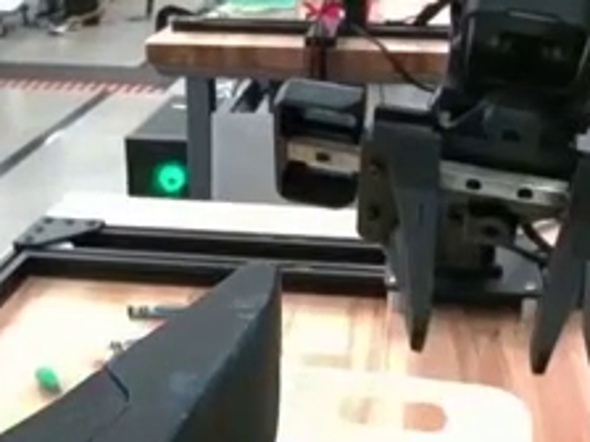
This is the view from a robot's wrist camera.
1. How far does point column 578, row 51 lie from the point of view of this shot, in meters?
0.302 m
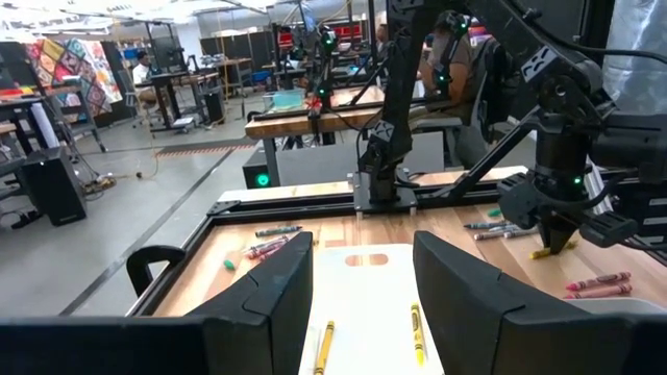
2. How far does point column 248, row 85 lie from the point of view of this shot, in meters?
5.470 m
